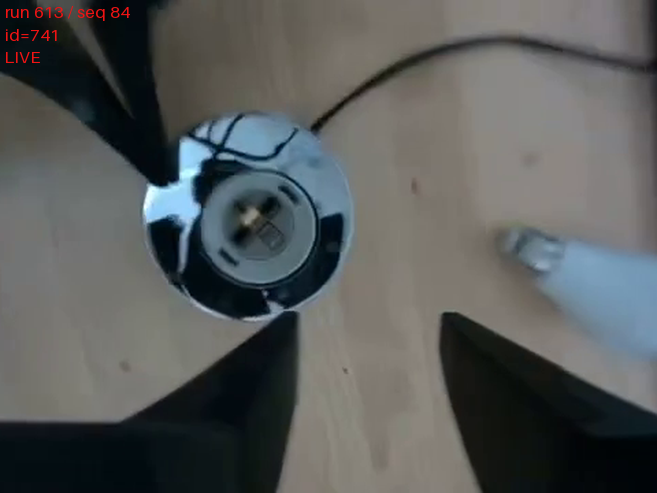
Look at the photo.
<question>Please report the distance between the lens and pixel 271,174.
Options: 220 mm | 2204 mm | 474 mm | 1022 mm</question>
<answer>220 mm</answer>
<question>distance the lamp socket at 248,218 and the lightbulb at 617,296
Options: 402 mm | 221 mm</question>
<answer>221 mm</answer>
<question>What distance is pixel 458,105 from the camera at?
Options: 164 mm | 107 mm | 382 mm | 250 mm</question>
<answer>250 mm</answer>
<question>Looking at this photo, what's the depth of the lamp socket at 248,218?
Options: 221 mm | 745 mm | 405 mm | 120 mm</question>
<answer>221 mm</answer>
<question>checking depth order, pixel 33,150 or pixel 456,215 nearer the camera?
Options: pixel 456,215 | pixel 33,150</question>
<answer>pixel 33,150</answer>
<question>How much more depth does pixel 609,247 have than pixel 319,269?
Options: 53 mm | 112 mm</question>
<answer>53 mm</answer>
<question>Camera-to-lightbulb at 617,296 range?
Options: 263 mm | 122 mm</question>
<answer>263 mm</answer>
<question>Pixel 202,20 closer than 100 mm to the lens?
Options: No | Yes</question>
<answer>No</answer>
